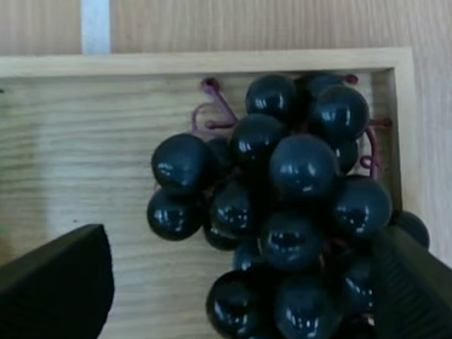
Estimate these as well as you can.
Prompt: One of the grapes: how wide, in cm?
Response: Approximately 1.9 cm.

